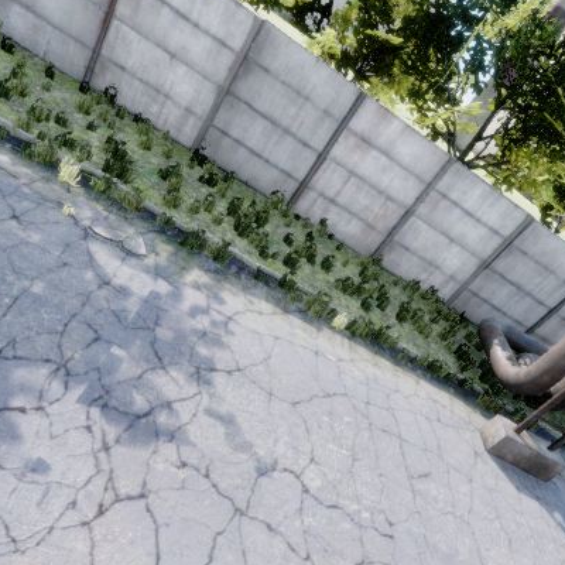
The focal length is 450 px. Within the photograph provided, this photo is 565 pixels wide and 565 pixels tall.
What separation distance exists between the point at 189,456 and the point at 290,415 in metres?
1.80

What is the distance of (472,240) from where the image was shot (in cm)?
1258

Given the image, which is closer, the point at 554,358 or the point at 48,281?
the point at 48,281

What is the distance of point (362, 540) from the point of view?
19.2 ft

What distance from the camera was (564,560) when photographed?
7632mm

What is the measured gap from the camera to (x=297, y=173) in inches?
479

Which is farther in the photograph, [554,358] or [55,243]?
[554,358]

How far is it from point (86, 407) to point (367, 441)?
4.25 m

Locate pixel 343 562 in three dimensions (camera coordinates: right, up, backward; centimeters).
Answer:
(77, -341, -549)

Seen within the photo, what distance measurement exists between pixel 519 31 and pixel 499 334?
31.7 feet

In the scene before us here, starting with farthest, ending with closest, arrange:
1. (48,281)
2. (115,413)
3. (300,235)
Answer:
1. (300,235)
2. (48,281)
3. (115,413)

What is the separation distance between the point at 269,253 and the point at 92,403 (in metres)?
5.22

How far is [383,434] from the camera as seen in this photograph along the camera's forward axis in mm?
7672

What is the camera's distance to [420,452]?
781cm

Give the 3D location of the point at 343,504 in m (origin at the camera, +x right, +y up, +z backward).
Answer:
(0.86, -3.03, -6.14)

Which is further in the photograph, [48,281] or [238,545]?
[48,281]

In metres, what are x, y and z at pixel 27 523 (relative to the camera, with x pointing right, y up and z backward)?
(-2.21, -2.11, -4.30)

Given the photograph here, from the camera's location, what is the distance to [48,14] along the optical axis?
36.0ft

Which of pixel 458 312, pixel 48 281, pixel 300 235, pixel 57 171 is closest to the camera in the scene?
pixel 48 281

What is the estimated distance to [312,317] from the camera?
930cm

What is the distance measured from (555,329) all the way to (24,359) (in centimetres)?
1437

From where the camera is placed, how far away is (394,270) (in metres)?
13.4

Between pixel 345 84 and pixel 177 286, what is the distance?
6675 mm
